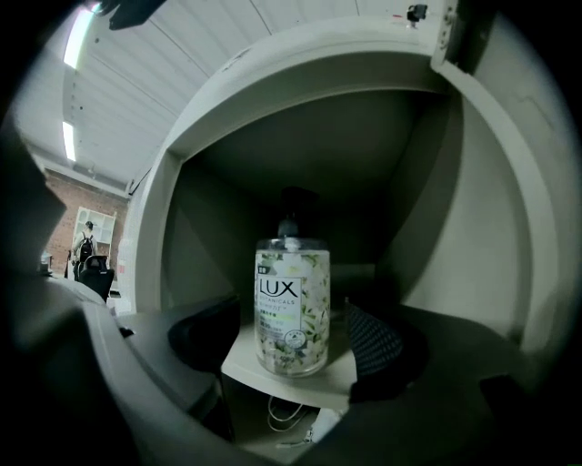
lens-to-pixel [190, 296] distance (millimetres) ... 131
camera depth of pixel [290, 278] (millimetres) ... 99
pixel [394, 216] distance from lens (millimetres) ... 218
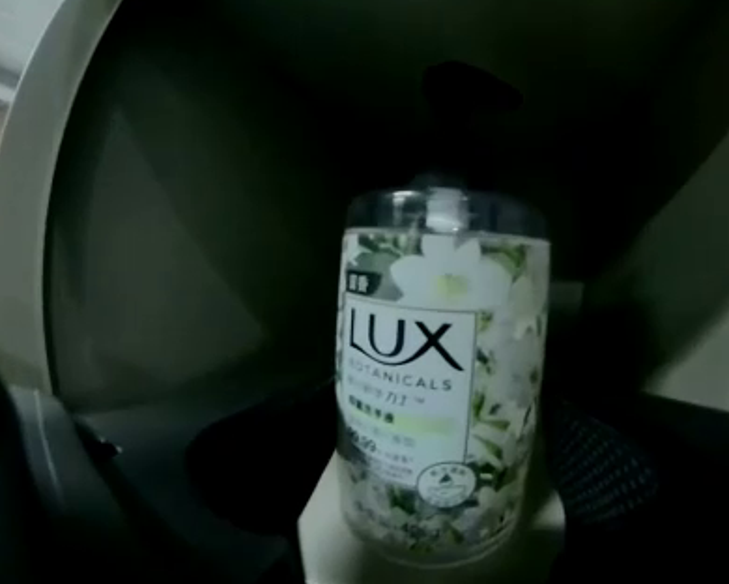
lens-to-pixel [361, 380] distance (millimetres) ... 76
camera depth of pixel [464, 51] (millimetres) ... 124
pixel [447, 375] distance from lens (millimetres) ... 63
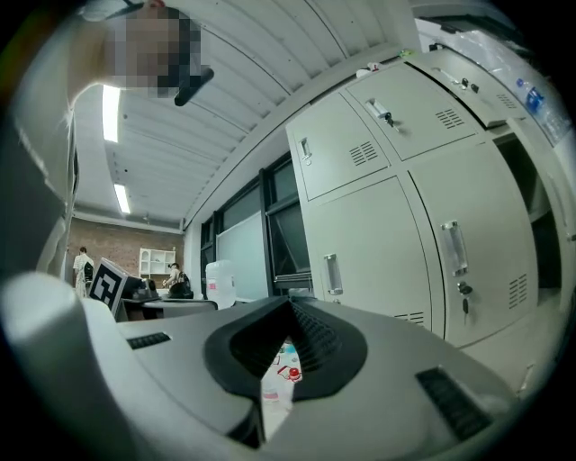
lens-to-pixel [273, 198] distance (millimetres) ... 1754
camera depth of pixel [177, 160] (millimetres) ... 1588
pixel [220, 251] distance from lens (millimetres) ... 2453
